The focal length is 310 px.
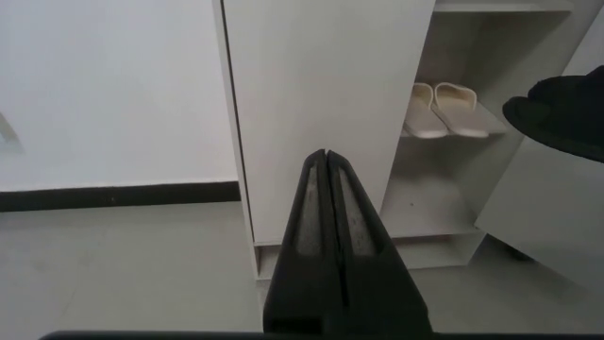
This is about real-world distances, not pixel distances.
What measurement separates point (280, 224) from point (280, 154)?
15.1cm

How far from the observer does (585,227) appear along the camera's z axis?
49.8 centimetres

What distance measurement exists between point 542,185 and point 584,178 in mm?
55

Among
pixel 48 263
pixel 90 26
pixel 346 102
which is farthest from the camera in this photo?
pixel 48 263

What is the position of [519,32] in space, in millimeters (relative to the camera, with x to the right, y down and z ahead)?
(368, -239, 521)

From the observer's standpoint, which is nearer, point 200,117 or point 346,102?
point 346,102

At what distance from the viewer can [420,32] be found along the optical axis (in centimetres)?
35.3

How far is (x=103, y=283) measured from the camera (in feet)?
2.23

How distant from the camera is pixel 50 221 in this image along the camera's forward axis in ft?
2.59

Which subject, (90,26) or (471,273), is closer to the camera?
(90,26)

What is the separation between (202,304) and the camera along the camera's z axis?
25.60 inches

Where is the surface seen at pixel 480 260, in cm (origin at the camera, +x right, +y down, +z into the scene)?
(43.4, 21.1, 74.9)

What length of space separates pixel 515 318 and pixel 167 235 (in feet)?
2.65

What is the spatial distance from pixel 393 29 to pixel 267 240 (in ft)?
1.29

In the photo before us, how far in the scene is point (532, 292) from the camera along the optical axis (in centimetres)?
69.2

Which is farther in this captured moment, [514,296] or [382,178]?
[514,296]

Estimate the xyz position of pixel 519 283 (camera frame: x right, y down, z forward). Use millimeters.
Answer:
(499, 253, 706)

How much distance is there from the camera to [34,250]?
2.410ft

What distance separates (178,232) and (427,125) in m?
0.62

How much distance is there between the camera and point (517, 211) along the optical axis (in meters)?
0.56

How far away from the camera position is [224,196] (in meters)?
0.83

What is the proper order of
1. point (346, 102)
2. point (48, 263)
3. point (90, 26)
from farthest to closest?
point (48, 263), point (90, 26), point (346, 102)

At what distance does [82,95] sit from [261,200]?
0.46 meters
